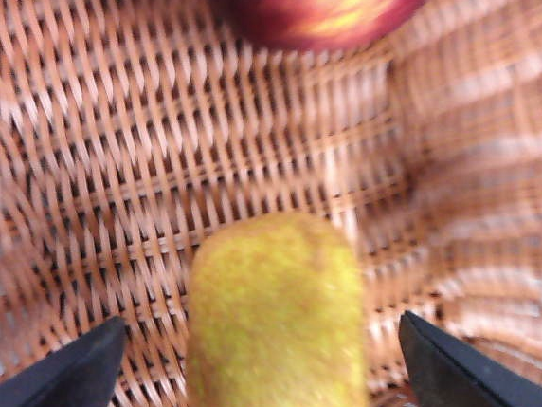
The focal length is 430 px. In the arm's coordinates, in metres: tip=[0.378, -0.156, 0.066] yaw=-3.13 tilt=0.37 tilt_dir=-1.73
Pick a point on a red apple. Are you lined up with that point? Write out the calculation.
Red apple: at (318, 13)
Spot straight below the gripper: (267, 326)
Gap right in the image: about 0.012 m
Gap up in the image: about 0.082 m
Image right, in the arm's axes = (cos(yaw), sin(yaw)) = (cos(-3.13), sin(-3.13)) = (-1.000, -0.012)
Image up, in the arm's axes = (-sin(yaw), cos(yaw)) = (0.012, -1.000)
Move = gap right * image right + gap up * image up = 0.012 * (-1.000, -0.012) + 0.082 * (0.012, -1.000) = (-0.011, -0.082) m
Target = tip + move = (0.378, -0.156) + (-0.011, -0.082) = (0.367, -0.238) m
Distance to move = sqrt((-0.011)^2 + (-0.082)^2) = 0.083 m
Lined up (within 0.02 m)? 0.083 >= 0.02, so no
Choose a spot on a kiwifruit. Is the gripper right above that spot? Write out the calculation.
Kiwifruit: at (276, 326)
Spot straight below the gripper: (267, 326)
Gap right in the image: about 0.001 m
Gap up in the image: about 0.004 m
Image right, in the arm's axes = (cos(yaw), sin(yaw)) = (cos(-3.13), sin(-3.13)) = (-1.000, -0.012)
Image up, in the arm's axes = (-sin(yaw), cos(yaw)) = (0.012, -1.000)
Move = gap right * image right + gap up * image up = 0.001 * (-1.000, -0.012) + 0.004 * (0.012, -1.000) = (-0.001, -0.004) m
Target = tip + move = (0.378, -0.156) + (-0.001, -0.004) = (0.377, -0.160) m
Distance to move = sqrt((-0.001)^2 + (-0.004)^2) = 0.004 m
Lined up (within 0.02 m)? 0.004 < 0.02, so yes
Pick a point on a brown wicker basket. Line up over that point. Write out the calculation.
Brown wicker basket: at (96, 137)
Spot straight below the gripper: (267, 326)
Gap right in the image: about -0.056 m
Gap up in the image: about 0.060 m
Image right, in the arm's axes = (cos(yaw), sin(yaw)) = (cos(-3.13), sin(-3.13)) = (-1.000, -0.012)
Image up, in the arm's axes = (-sin(yaw), cos(yaw)) = (0.012, -1.000)
Move = gap right * image right + gap up * image up = -0.056 * (-1.000, -0.012) + 0.060 * (0.012, -1.000) = (0.057, -0.059) m
Target = tip + move = (0.378, -0.156) + (0.057, -0.059) = (0.435, -0.215) m
Distance to move = sqrt(0.057^2 + (-0.059)^2) = 0.082 m
Lined up already (within 0.02 m)? 0.082 >= 0.02, so no
